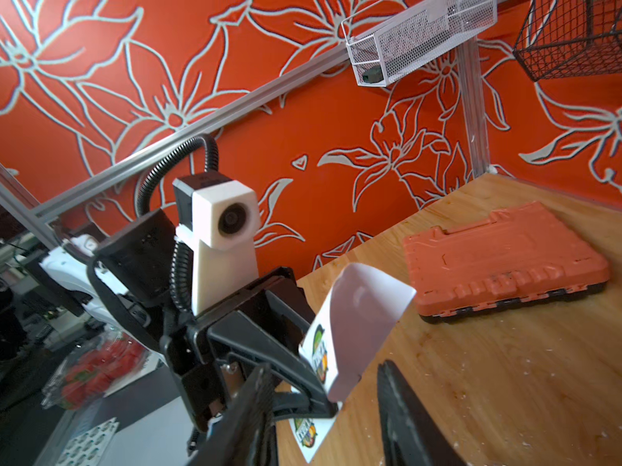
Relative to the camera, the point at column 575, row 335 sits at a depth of 0.34 m.
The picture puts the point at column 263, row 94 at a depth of 0.58 m.
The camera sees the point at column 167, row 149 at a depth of 0.58 m.
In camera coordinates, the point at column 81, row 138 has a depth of 0.56 m.
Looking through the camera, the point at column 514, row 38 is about 0.52 m away.
